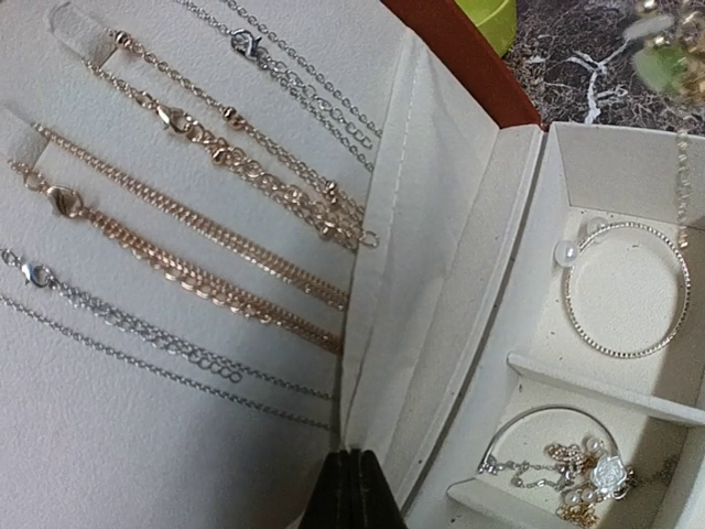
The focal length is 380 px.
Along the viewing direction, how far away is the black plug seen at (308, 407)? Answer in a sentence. I can't see the black plug here.
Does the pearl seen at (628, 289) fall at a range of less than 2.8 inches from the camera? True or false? false
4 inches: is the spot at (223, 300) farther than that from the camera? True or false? false
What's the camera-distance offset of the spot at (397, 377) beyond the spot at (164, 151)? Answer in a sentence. The gap is 1.4 inches.
